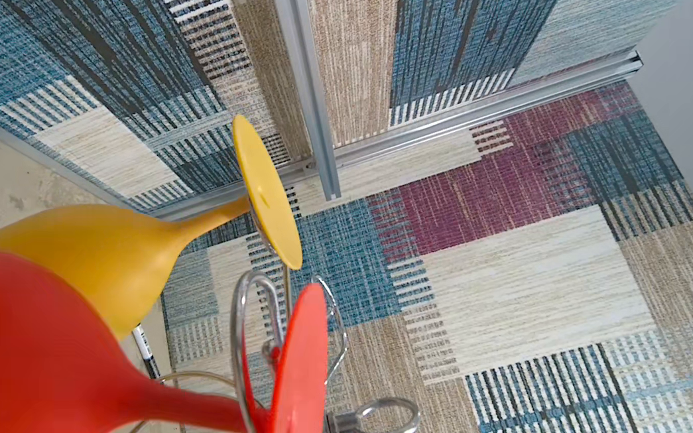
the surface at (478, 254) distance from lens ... 84.0 cm
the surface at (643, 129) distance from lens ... 88.5 cm
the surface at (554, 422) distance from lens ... 76.1 cm
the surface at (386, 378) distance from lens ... 79.3 cm
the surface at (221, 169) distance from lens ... 80.7 cm
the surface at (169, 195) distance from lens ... 83.2 cm
